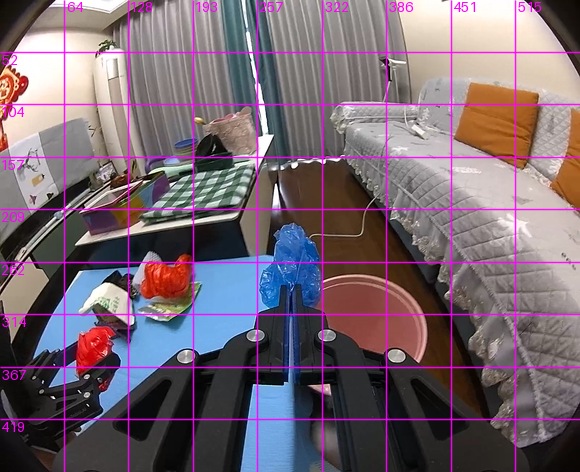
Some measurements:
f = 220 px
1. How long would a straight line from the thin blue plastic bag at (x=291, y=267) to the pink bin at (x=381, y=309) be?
Roughly 0.360 meters
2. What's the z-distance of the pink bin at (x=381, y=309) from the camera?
Roughly 0.420 meters
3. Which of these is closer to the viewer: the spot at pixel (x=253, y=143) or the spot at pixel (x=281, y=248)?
The spot at pixel (x=281, y=248)
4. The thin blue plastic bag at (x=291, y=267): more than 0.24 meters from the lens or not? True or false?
False
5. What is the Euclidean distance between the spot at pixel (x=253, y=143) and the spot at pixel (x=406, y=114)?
Roughly 1.291 meters
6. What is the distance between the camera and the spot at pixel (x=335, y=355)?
Roughly 0.067 meters
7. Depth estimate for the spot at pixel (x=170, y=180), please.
Roughly 0.743 meters
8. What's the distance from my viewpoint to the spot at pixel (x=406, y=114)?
Roughly 1.368 meters
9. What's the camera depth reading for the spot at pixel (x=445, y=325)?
Roughly 0.535 meters
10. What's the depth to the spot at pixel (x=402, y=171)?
Roughly 0.707 meters
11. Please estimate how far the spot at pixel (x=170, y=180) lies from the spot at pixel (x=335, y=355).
Roughly 0.863 meters
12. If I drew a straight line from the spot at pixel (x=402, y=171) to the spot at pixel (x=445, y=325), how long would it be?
Roughly 0.550 meters
